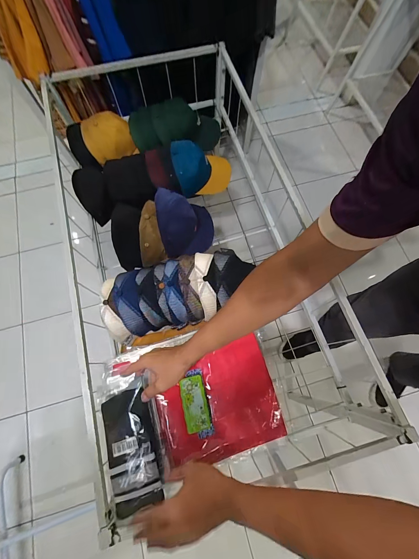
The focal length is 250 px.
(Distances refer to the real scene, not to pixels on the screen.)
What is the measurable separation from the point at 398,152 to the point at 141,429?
561 millimetres

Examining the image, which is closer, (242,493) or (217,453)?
(242,493)

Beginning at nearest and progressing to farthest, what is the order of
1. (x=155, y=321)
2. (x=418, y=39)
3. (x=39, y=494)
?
(x=155, y=321) → (x=39, y=494) → (x=418, y=39)

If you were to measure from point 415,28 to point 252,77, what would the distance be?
99.3cm

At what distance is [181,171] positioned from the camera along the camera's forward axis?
0.78 m

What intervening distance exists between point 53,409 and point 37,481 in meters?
0.26

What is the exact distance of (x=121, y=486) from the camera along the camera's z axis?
1.479 ft

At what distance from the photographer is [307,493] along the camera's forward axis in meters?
0.31

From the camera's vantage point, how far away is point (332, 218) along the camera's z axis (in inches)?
11.24

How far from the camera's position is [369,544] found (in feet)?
0.79

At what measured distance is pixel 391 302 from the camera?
1.921 ft

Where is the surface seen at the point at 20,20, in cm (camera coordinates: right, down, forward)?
(-54.7, -75.1, 72.6)

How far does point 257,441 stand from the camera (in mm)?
562

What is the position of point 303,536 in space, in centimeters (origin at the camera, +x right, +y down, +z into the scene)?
(10.3, 28.3, 27.6)

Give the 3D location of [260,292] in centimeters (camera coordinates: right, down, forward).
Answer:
(7.4, 1.9, 36.8)

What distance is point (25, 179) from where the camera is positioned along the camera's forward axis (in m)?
1.44

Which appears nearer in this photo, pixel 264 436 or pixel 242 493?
pixel 242 493

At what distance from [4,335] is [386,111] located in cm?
248.3

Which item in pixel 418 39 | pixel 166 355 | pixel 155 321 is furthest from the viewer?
pixel 418 39

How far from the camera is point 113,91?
0.91 metres

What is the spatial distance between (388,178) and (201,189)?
679mm

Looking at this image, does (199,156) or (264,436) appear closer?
(264,436)

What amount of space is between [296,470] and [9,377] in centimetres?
133.6
